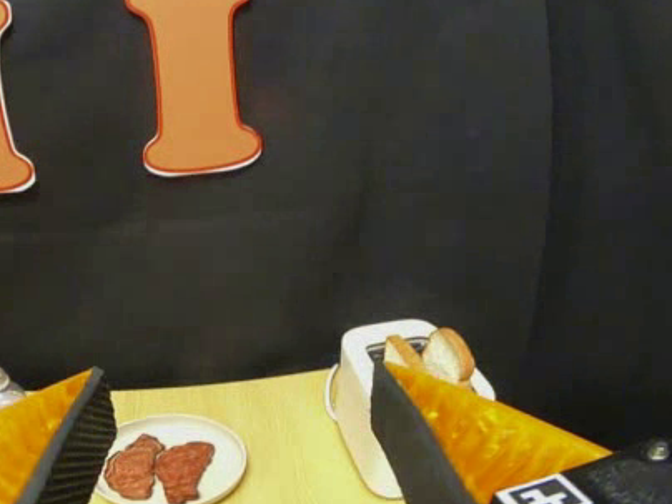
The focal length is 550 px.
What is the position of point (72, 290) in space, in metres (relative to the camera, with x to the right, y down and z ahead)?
(-0.373, 0.077, 0.709)

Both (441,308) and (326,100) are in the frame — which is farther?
(441,308)

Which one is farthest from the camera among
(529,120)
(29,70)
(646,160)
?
(529,120)

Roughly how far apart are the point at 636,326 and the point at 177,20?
0.815m

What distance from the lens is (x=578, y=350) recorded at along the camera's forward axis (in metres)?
0.817

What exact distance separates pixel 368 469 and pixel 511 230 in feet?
1.570

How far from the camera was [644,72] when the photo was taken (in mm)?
623

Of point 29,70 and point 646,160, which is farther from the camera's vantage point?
point 646,160

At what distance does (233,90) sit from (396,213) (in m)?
0.304

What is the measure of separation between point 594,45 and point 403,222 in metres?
0.417

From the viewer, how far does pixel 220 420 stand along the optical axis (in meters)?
0.693

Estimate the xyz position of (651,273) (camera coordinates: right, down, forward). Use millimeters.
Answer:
(458, 63, 682)

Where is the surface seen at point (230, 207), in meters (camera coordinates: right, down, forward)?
(-0.141, -0.067, 0.708)

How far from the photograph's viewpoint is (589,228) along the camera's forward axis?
0.766 meters

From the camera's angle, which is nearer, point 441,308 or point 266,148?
point 266,148

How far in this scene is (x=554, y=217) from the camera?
0.824 metres

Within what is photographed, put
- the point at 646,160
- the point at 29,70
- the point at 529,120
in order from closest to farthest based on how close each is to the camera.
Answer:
the point at 29,70 → the point at 646,160 → the point at 529,120

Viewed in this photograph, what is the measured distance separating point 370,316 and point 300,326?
4.27 inches

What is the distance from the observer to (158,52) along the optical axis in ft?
1.959

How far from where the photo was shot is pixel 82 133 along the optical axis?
619mm

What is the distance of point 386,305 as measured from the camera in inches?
32.69

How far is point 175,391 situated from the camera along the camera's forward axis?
755mm

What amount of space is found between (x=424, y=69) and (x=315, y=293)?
1.302 feet
